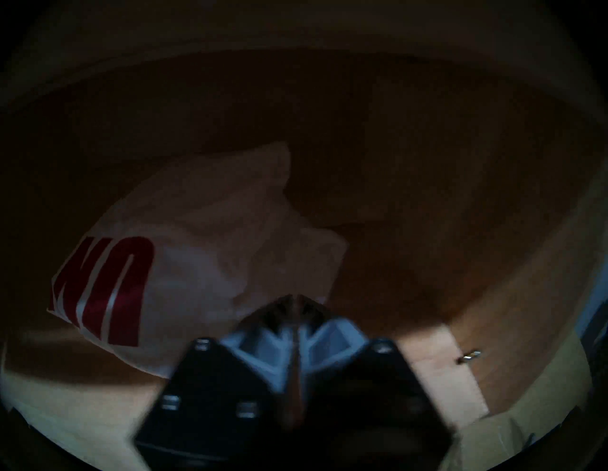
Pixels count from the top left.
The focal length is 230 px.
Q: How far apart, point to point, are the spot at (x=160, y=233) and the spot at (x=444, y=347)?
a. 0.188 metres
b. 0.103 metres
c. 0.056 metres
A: a. 0.188 metres
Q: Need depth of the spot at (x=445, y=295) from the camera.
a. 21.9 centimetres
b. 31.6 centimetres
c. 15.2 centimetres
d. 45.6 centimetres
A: c. 15.2 centimetres
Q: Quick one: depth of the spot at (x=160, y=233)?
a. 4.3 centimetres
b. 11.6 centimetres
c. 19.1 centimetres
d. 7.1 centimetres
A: b. 11.6 centimetres
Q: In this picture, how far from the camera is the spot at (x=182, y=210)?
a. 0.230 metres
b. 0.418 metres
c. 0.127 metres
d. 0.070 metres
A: c. 0.127 metres
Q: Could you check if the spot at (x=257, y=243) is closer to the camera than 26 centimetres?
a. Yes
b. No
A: a. Yes
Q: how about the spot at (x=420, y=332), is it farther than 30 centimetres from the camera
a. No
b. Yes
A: a. No
